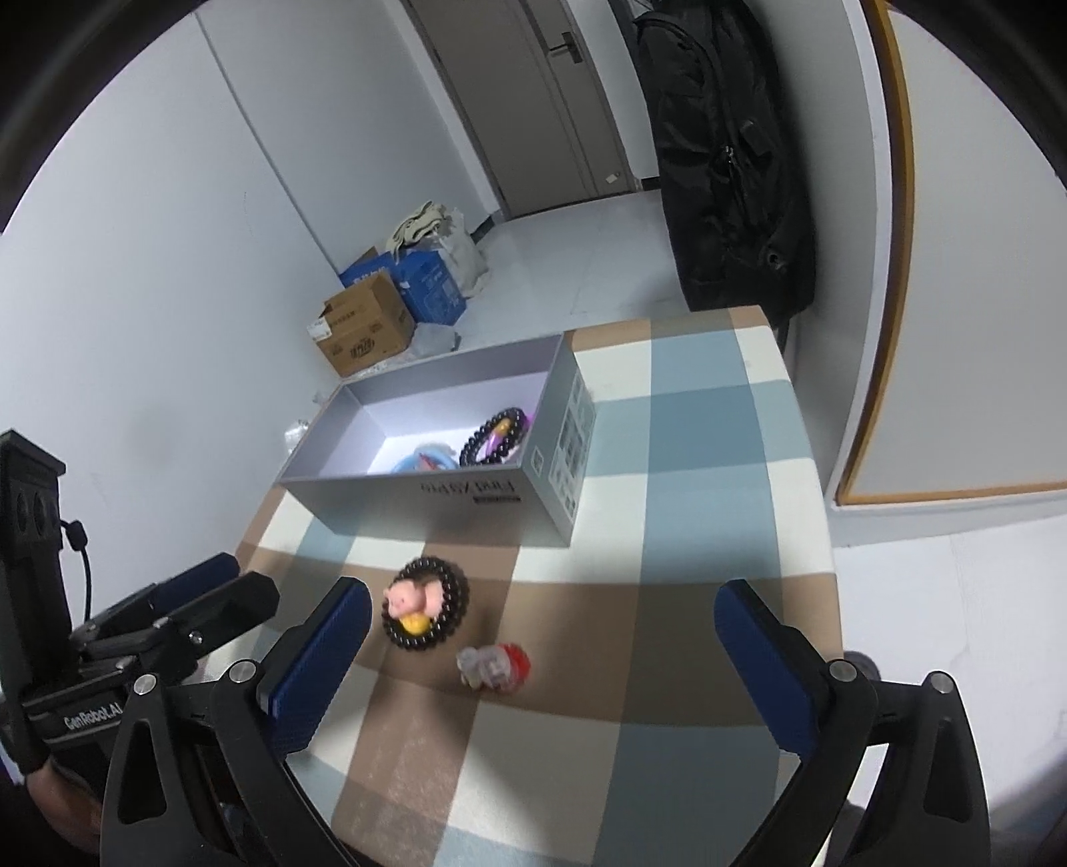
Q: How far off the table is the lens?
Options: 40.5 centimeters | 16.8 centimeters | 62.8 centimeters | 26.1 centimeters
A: 16.8 centimeters
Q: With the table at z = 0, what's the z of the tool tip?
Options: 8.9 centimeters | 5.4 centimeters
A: 5.4 centimeters
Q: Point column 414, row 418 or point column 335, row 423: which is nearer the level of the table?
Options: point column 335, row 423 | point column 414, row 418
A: point column 414, row 418
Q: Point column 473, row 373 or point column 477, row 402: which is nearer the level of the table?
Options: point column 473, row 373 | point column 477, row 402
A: point column 477, row 402
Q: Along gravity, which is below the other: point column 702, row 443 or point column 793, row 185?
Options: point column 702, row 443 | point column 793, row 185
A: point column 702, row 443
